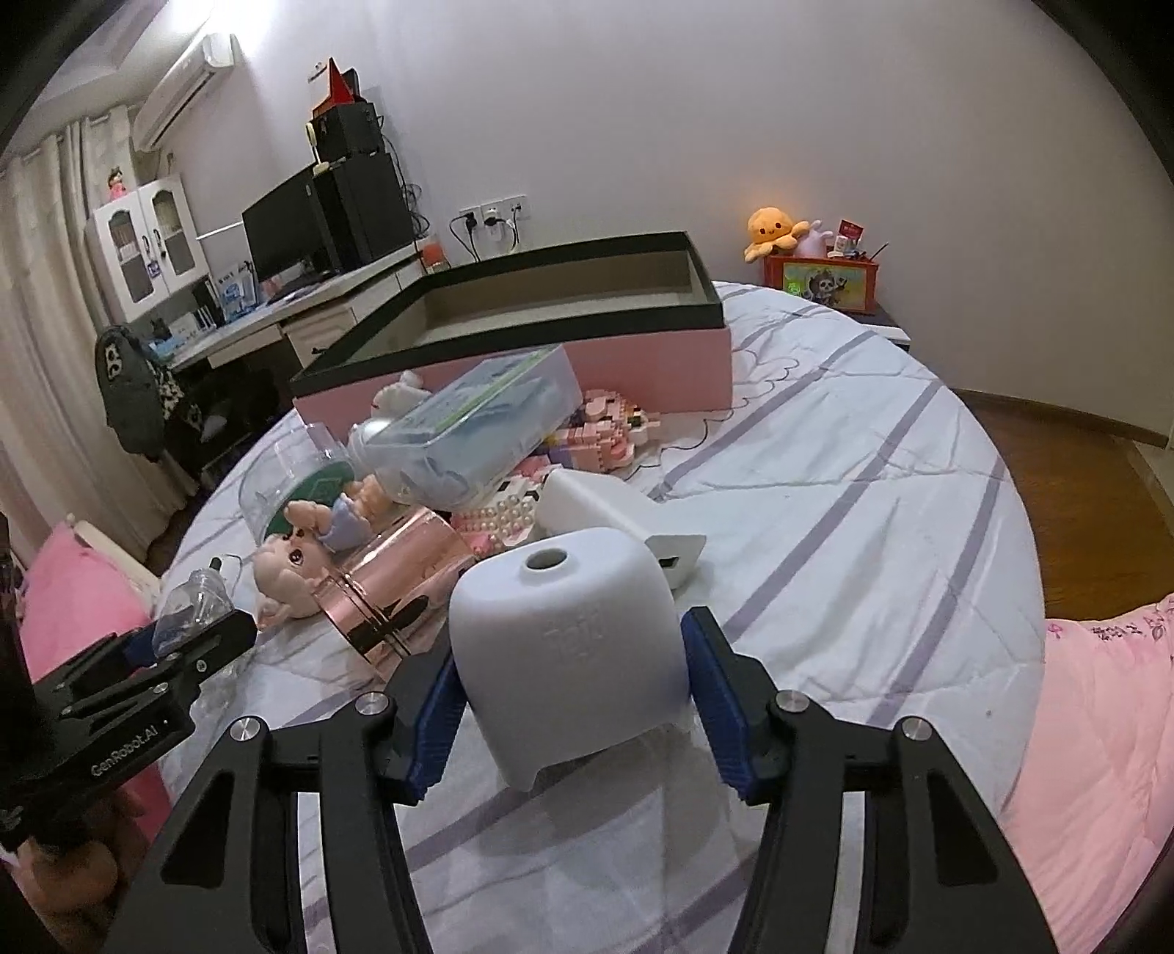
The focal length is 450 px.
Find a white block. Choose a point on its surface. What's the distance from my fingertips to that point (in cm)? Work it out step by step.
Where the fingertips would meet: pixel (581, 627), depth ≈ 12.9 cm
White block: pixel (610, 507), depth ≈ 14.7 cm
Forward = object depth - fingertip depth = 14.7 - 12.9 = 1.8 cm
Right of the fingertips ≈ 0.9 cm
Down from the fingertips ≈ -3.5 cm
Distance = √(forward² + right² + down²) = √(1.8² + 0.9² + (-3.5)²) = 4.0 cm
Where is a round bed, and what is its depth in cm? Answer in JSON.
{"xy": [844, 514], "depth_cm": 16.2}
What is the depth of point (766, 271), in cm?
109.8
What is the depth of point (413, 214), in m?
1.318
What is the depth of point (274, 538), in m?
0.173
